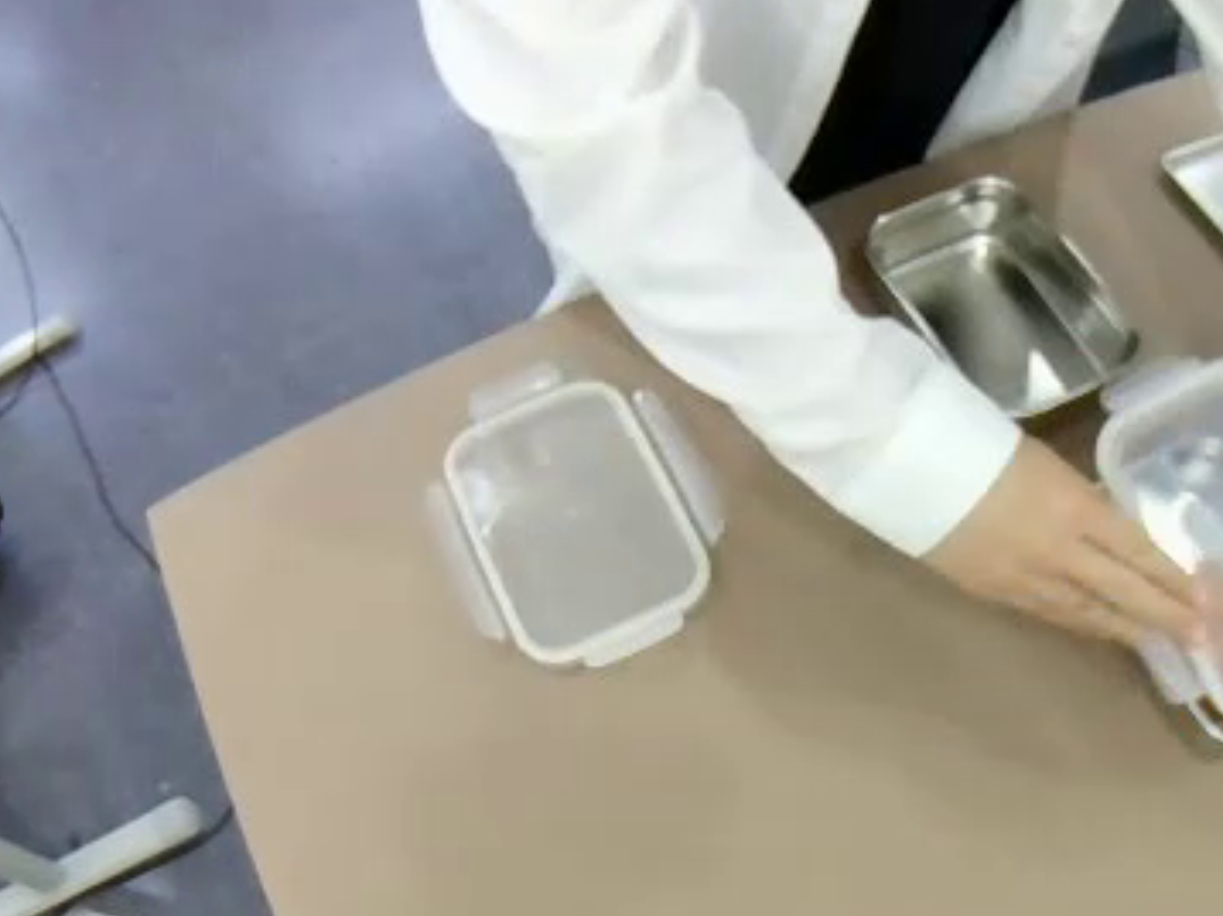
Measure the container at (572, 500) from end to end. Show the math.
Physical span ≈ 17.6 cm
Endpoints: (449, 570), (699, 460)
Span in the image = √((699 - 449)² + (570 - 460)²) = 273 px
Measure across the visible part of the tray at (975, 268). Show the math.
Physical span ≈ 17.9 cm
Endpoints: (912, 207), (1093, 388)
Span in the image = √((1093 - 912)² + (388 - 207)²) = 256 px
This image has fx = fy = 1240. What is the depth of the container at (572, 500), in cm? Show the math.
Depth = focal length · physical span / span in the image = 1240 · 17.6 / 273 = 79.9 cm
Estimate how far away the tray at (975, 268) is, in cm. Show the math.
Depth = focal length · physical span / span in the image = 1240 · 17.9 / 256 = 86.7 cm
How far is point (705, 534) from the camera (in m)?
0.775
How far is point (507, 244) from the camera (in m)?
1.986
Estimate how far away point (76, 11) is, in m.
2.323
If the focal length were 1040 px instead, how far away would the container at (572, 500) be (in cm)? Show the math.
Depth = focal length · physical span / span in the image = 1040 · 17.6 / 273 = 67.0 cm
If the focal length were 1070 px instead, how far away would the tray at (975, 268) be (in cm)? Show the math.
Depth = focal length · physical span / span in the image = 1070 · 17.9 / 256 = 74.8 cm
